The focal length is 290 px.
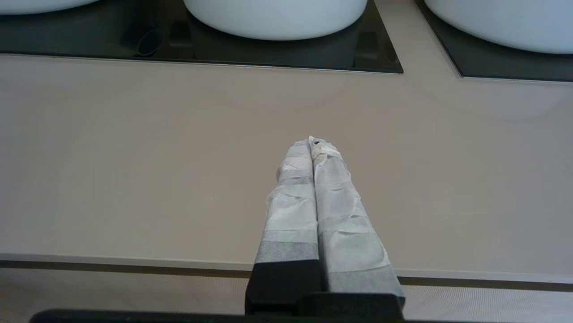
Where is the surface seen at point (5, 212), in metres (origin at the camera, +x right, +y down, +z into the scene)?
(-0.216, 0.038, 0.217)

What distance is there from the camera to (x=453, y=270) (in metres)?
0.199

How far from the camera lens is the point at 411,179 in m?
0.252

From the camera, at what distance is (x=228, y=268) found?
0.647 ft

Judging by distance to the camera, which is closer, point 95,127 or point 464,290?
point 464,290

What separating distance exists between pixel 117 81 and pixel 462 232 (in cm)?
37.8

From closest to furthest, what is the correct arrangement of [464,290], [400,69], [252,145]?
1. [464,290]
2. [252,145]
3. [400,69]

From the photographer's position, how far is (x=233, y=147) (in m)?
0.273

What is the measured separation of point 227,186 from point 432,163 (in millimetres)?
188

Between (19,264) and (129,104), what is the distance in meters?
0.173

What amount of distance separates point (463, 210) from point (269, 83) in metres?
0.235

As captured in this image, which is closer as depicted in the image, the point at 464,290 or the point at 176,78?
the point at 464,290

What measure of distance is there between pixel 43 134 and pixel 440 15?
0.531 metres

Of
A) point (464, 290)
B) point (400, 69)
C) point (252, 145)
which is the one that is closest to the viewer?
point (464, 290)

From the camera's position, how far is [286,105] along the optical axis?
0.313 meters

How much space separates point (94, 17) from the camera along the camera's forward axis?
42.8 centimetres

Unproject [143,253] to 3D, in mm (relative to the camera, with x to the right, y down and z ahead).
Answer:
(-102, 63, 200)

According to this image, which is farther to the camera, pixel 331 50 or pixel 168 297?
pixel 331 50

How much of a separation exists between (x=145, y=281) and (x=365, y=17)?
451 millimetres

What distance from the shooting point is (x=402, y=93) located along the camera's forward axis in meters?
0.332

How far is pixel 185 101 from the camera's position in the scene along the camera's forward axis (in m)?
0.313

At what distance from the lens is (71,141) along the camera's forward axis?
271mm

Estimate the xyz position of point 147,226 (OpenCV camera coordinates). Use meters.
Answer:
(-0.105, 0.047, 0.213)
